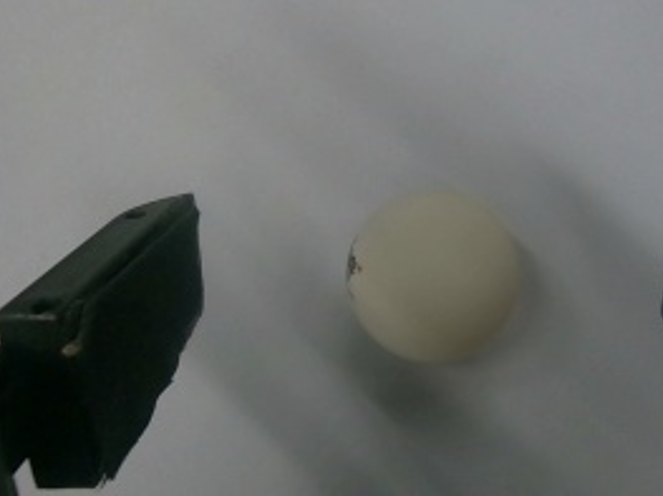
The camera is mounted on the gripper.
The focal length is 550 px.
(1) is the cream ping-pong ball located at (437,275) over 2 cm wide
Answer in JSON.
Solution: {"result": true}
(2) Distance, the cream ping-pong ball located at (437,275) to the white sheet located at (386,31) (cm)? Answer in JSON.
Solution: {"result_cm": 9}
(3) Hey, which is nearer the camera, the cream ping-pong ball located at (437,275) or the white sheet located at (386,31)? Answer in JSON.
Solution: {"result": "cream ping-pong ball"}
